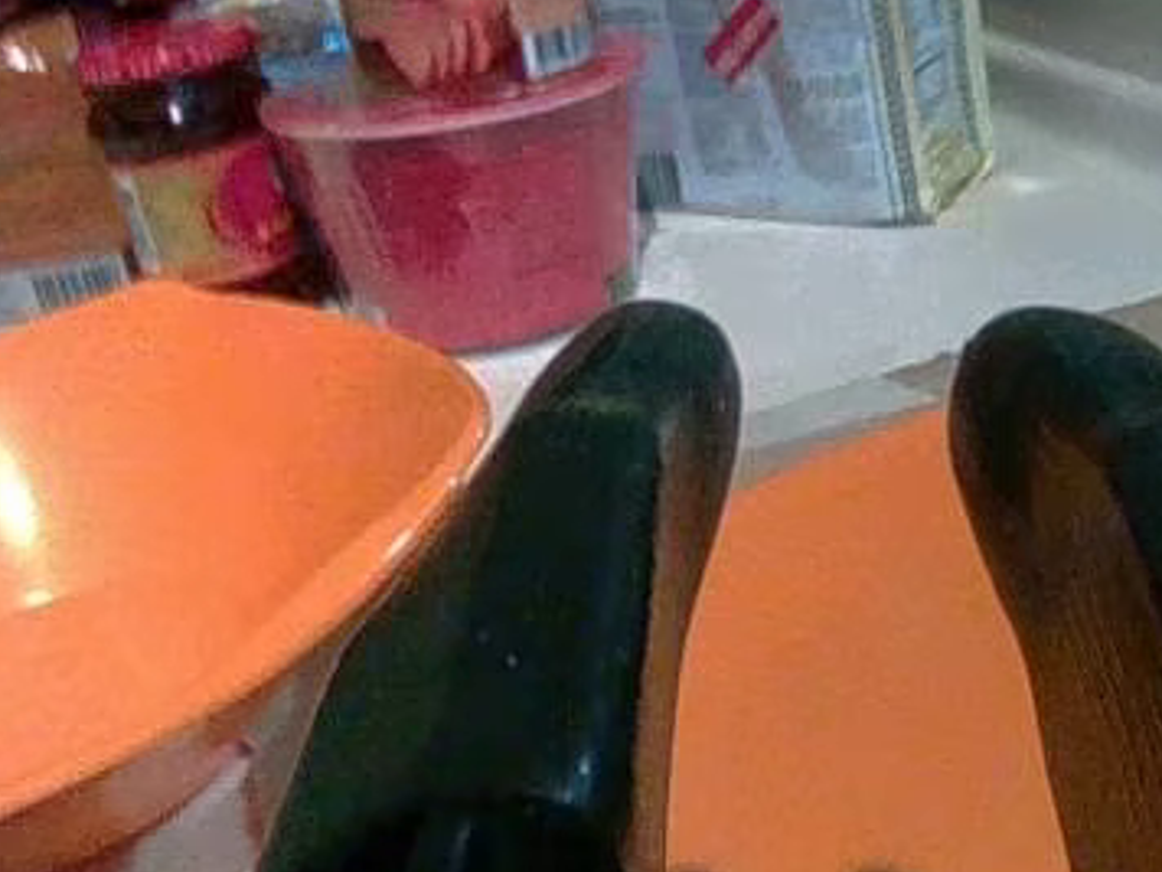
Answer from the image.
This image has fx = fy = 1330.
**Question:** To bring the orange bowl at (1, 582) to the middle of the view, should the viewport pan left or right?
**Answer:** left

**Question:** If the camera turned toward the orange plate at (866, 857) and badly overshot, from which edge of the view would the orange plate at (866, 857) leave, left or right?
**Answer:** left

